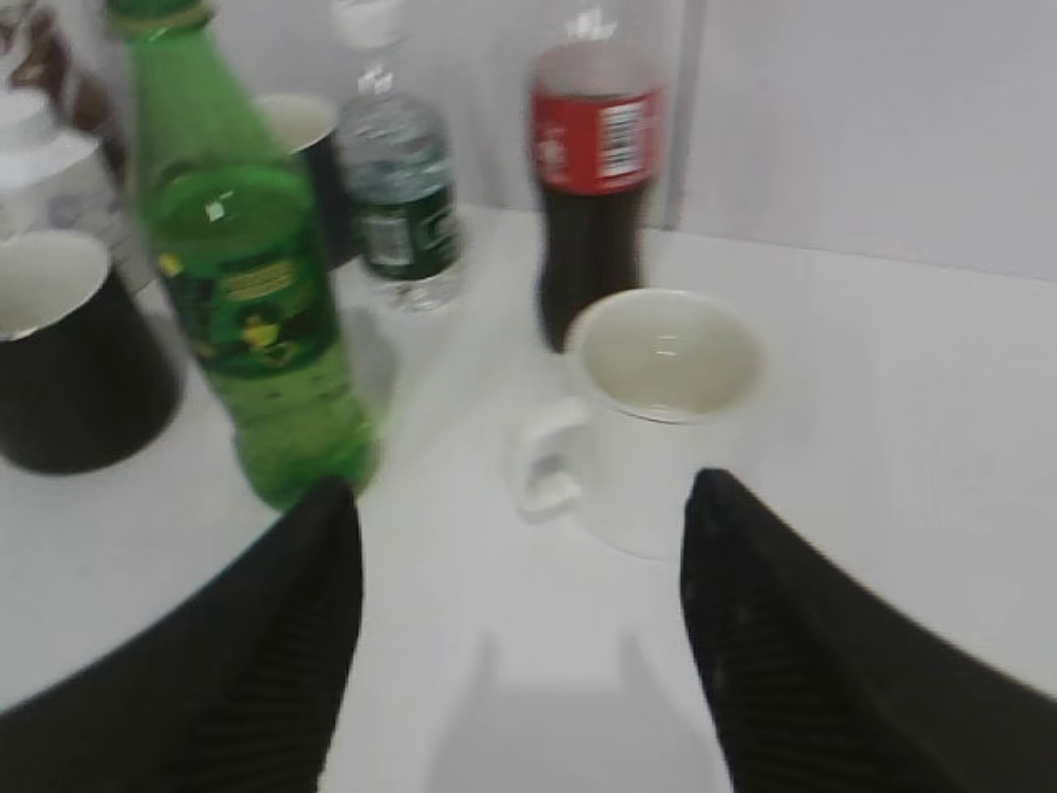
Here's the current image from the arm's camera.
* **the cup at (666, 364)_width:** 6.7 cm
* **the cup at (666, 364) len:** 11.1 cm
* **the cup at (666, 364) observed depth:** 36.6 cm
